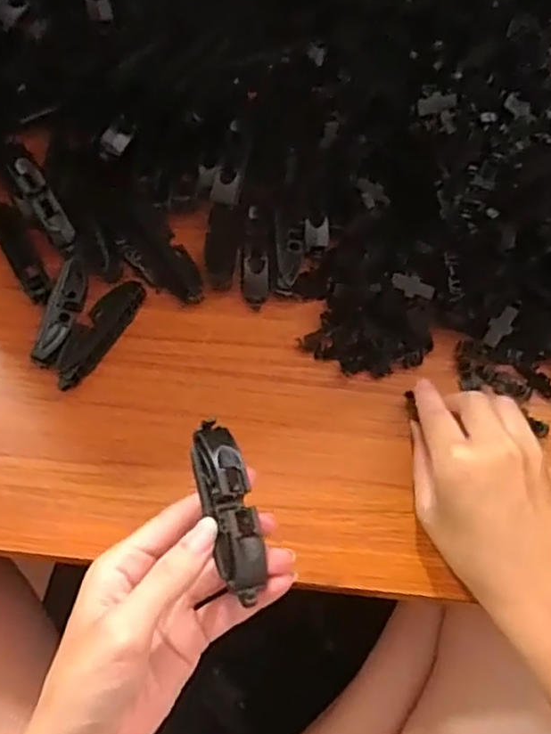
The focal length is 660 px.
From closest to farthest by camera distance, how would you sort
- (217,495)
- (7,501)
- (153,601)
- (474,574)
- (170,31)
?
(153,601)
(217,495)
(474,574)
(7,501)
(170,31)

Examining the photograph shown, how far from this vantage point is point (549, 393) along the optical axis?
40.5 centimetres

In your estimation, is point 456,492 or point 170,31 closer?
point 456,492

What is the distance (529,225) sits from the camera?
0.390 metres

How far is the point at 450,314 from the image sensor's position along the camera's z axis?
1.350ft

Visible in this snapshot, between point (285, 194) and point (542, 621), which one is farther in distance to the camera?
point (285, 194)

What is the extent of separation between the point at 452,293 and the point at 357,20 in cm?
22.0

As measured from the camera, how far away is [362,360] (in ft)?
1.338

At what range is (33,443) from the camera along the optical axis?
0.388 metres

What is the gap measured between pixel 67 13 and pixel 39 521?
336mm

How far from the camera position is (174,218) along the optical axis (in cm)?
42.9

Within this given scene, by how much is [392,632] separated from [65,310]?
0.345 meters

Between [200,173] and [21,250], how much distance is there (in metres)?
0.128

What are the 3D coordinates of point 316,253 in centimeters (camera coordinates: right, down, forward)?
(2.6, -7.4, 43.3)

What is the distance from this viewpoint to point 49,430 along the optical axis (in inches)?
15.41

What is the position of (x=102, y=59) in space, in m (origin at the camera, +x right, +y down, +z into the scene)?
(-0.117, -0.208, 0.451)

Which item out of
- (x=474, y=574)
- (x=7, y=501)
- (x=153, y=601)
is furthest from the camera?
(x=7, y=501)

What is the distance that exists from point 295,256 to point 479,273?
11.4 centimetres

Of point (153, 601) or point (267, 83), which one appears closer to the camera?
point (153, 601)

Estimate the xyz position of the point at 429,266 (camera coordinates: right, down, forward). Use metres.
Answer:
(0.096, -0.062, 0.416)

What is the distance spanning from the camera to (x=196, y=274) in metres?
0.425

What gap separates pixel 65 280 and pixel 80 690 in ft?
0.826

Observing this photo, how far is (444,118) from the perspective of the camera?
0.406m
